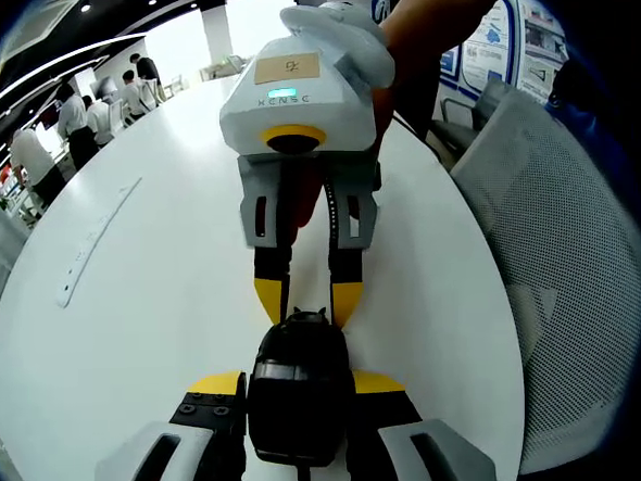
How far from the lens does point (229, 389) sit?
0.08 meters

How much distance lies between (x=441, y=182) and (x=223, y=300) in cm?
32.3

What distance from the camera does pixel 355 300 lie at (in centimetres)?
15.8

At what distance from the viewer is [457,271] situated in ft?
0.67

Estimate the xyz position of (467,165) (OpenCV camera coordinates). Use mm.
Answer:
(239, -125, 304)

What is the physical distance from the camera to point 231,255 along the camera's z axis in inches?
8.77

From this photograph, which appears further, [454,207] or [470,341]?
[454,207]

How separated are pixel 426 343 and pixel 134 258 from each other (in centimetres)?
33.8

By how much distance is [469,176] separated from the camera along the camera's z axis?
0.30 meters

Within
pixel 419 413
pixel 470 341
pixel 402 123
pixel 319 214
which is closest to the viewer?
pixel 419 413

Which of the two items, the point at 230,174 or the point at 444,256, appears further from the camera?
the point at 230,174

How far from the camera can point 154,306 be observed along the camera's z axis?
0.18 meters

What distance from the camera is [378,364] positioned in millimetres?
154

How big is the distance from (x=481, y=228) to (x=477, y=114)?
1.66 metres

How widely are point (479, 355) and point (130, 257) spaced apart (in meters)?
0.40

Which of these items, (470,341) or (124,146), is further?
(124,146)

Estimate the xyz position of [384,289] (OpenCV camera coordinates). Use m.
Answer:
(0.057, 0.042, 0.195)

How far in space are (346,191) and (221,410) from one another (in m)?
0.14

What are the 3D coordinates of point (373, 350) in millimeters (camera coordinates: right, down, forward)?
(42, 84, 161)

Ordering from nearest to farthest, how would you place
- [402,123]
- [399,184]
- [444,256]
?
1. [444,256]
2. [399,184]
3. [402,123]

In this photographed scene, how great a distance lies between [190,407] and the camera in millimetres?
57

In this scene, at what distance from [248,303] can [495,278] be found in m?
0.26

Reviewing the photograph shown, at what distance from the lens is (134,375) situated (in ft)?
0.44
